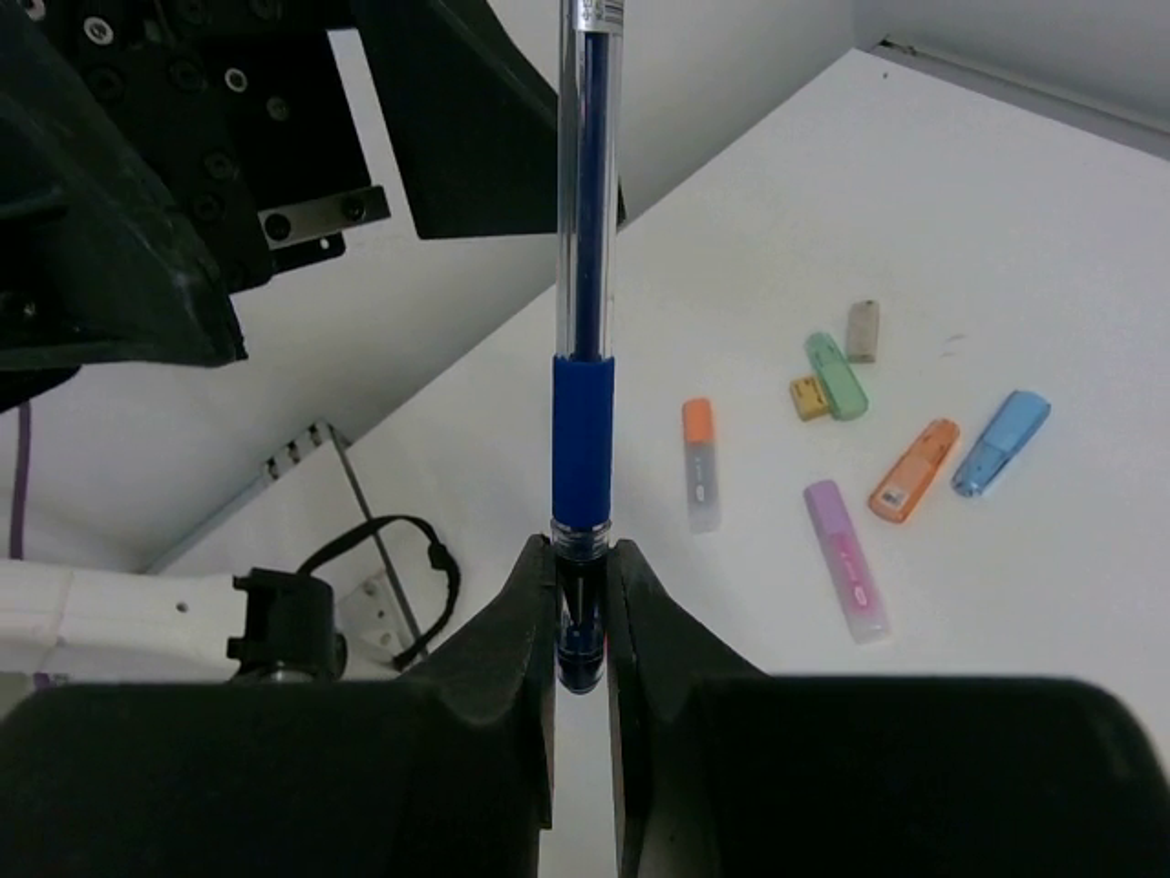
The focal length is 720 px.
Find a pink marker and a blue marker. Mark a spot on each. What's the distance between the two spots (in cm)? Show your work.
Pink marker: pixel (860, 595), depth ≈ 46.6 cm
Blue marker: pixel (1021, 416), depth ≈ 48.0 cm
Difference across the image ≈ 16.4 cm
Depth difference = 48.0 − 46.6 = 1.4 cm
Distance = √(difference across the image² + depth difference²) = √(16.4² + 1.4²) = 16.5 cm
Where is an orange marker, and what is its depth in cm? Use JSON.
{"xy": [904, 485], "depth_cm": 48.9}
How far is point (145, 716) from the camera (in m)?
0.033
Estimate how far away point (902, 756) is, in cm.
3.2
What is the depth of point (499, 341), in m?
0.753
